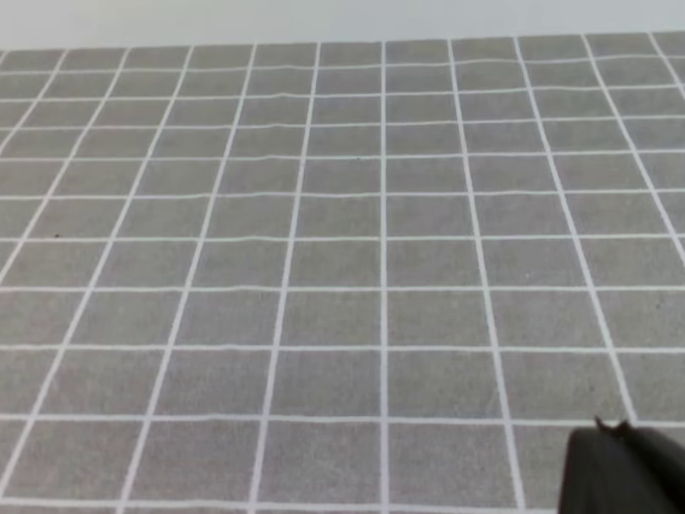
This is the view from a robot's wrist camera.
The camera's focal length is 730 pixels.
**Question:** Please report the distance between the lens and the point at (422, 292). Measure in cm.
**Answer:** 36.1cm

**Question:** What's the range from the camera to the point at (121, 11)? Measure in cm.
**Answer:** 54.9cm

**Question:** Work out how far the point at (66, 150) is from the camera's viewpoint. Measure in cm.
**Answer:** 46.2cm

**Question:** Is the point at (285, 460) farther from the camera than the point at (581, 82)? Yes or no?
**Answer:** no

